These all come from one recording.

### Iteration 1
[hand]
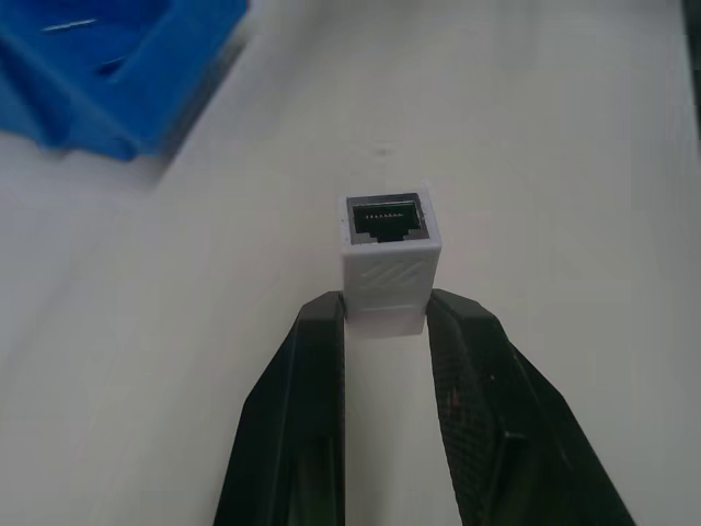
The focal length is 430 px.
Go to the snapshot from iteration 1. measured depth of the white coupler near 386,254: 3 in.

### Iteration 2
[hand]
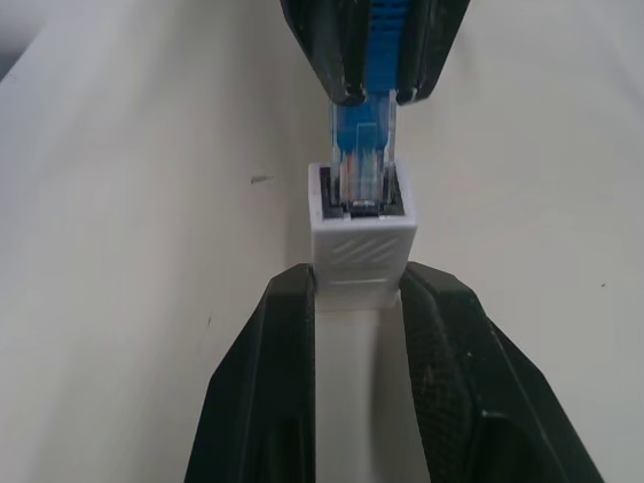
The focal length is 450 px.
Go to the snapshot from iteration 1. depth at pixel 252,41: 10 in.
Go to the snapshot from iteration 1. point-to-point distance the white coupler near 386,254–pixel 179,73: 7 in.
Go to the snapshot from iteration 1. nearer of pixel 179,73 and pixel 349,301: Pixel 349,301.
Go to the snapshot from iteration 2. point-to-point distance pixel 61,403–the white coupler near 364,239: 3 in.
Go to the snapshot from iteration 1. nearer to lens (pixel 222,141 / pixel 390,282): Pixel 390,282.
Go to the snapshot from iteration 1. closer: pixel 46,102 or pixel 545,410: Pixel 545,410.
